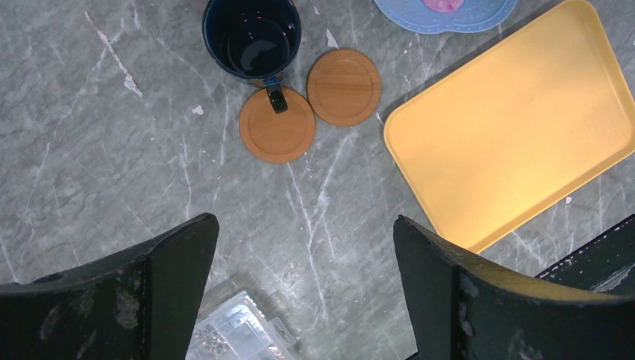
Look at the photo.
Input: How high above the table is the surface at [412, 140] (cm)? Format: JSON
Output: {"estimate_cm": 0.0}
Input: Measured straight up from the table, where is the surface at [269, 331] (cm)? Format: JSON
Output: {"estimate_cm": 2.0}
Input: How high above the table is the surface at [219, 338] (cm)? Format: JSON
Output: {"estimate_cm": 3.9}
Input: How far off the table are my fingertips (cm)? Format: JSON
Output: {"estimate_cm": 25.5}
